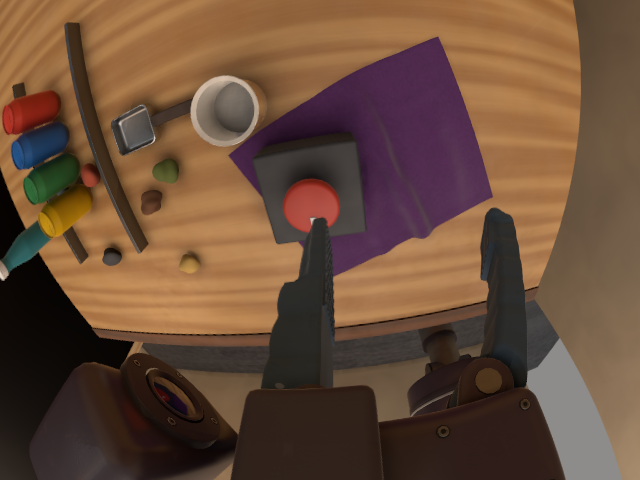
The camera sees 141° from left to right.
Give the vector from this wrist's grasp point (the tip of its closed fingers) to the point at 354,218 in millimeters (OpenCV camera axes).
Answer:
(31, -21, 86)

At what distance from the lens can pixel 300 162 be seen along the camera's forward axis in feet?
0.838

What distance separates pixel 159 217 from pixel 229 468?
81.70 inches

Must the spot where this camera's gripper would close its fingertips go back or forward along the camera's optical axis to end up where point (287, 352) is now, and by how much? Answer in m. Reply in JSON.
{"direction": "back", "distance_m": 0.107}

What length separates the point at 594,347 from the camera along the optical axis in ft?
2.305

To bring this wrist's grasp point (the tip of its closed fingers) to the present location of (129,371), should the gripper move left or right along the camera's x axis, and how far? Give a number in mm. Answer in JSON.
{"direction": "left", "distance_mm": 65}

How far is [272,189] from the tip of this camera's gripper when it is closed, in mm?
103

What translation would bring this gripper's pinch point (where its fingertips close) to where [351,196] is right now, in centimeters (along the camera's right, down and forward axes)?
(2.6, -4.4, 7.2)

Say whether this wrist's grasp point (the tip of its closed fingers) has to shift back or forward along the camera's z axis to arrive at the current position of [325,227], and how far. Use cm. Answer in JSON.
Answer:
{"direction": "back", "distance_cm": 2.2}

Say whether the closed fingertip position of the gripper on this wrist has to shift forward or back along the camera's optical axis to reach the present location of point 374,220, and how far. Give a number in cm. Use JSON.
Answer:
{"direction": "forward", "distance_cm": 14.3}

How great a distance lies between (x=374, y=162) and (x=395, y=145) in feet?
0.112

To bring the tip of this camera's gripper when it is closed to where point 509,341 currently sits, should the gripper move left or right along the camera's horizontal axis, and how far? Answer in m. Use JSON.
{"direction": "right", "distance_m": 0.067}

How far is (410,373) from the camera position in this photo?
1.871m

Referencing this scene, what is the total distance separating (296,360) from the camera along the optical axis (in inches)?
3.60

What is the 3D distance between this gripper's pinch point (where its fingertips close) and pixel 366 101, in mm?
170

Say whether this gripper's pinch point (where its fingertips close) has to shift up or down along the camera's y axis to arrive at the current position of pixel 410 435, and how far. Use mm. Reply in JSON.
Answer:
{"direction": "down", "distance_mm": 56}

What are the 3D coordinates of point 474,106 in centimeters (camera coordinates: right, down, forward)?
(19.6, -16.9, 26.0)

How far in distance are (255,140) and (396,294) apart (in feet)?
1.083

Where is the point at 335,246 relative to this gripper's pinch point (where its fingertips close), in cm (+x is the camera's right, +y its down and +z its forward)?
(1.4, 1.2, 17.3)

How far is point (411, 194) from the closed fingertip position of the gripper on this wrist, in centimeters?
17.0
